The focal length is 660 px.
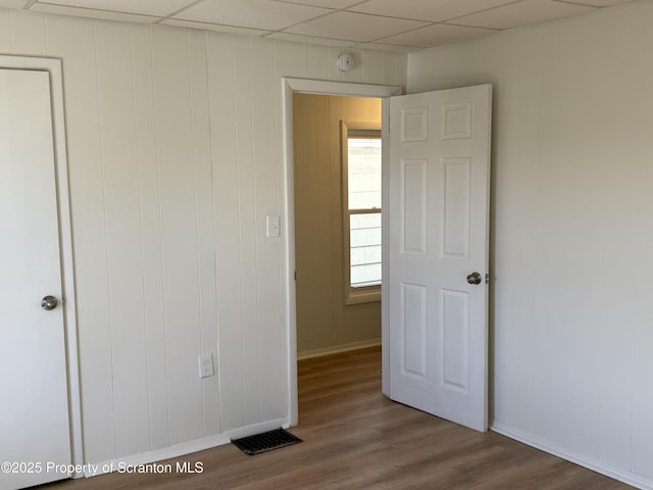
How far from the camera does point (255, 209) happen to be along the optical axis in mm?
3791

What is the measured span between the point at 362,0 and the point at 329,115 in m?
2.53

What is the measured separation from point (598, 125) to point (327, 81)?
5.15 feet

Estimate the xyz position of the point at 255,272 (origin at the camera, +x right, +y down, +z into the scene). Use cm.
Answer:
(-41, 16, 382)

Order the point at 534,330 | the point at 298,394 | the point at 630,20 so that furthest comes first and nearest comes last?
the point at 298,394 > the point at 534,330 > the point at 630,20

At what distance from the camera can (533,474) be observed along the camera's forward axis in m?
3.35

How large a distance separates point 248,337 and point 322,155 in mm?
2087

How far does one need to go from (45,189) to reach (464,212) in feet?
7.46

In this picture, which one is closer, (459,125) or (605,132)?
(605,132)

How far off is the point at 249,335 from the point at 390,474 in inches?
43.8

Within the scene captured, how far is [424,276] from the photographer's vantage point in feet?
13.6

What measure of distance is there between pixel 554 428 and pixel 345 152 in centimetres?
286

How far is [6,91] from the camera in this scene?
119 inches

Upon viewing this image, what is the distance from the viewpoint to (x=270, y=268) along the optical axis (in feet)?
12.7

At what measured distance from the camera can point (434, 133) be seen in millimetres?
3990

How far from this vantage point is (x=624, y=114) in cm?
315

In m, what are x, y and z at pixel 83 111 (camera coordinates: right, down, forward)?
(-1.20, -0.65, 3.23)

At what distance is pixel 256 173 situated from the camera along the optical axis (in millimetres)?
3775

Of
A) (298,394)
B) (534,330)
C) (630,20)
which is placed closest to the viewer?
(630,20)

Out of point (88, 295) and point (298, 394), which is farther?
point (298, 394)

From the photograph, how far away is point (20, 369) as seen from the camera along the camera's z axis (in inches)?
124

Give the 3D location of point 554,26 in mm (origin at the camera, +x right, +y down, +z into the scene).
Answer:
(1185, -1137, 3422)

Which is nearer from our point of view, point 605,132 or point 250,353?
point 605,132
